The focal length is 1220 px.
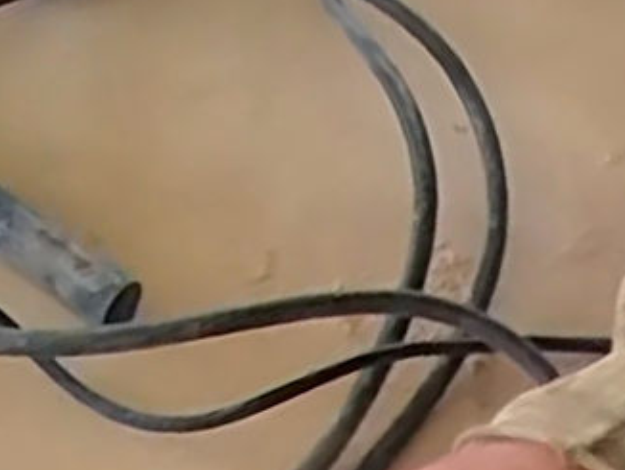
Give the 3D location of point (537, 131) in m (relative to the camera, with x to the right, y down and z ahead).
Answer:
(0.107, -0.050, 0.590)

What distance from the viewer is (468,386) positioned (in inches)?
19.68

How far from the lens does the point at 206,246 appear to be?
0.543 m

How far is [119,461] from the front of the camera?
1.552 ft

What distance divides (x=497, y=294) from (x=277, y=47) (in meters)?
0.190

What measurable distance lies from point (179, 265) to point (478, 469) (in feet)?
0.928

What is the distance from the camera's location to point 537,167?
0.571 meters

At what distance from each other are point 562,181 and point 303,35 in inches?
6.24

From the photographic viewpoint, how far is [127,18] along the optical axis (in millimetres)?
628

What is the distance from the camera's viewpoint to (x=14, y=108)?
0.572 m

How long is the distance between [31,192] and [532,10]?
0.289 meters

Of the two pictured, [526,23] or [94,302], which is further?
[526,23]

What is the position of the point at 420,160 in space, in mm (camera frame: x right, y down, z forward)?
(44, -31, 505)

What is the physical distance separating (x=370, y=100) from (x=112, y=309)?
19.0cm

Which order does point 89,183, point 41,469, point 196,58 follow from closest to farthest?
1. point 41,469
2. point 89,183
3. point 196,58

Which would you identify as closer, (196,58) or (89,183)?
(89,183)

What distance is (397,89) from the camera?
533 mm

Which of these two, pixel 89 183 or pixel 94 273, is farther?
pixel 89 183

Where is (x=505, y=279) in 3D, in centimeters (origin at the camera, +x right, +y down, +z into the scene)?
(8.2, 1.9, 52.5)

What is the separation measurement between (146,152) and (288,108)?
7.8 cm

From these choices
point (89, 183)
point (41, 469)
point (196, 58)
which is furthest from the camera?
point (196, 58)

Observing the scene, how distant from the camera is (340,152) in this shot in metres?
0.591

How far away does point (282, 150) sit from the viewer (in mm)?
589
